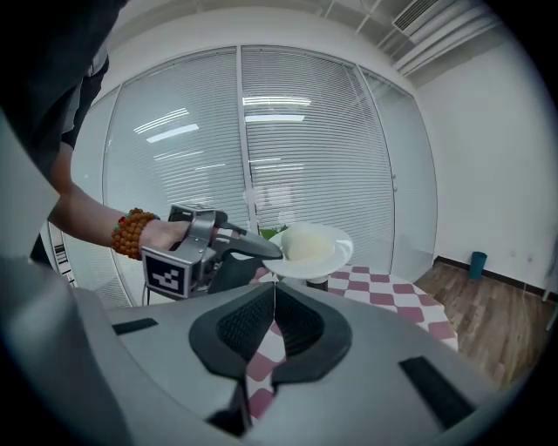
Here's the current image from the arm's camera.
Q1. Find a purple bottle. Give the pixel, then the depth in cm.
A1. I don't see any purple bottle in this image.

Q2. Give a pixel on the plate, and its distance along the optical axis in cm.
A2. (330, 259), 17.6cm

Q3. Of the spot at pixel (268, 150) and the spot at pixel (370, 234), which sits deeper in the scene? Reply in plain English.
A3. For the spot at pixel (268, 150) versus the spot at pixel (370, 234), the deeper object is the spot at pixel (370, 234).

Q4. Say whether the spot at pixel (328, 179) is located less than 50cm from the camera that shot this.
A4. No.

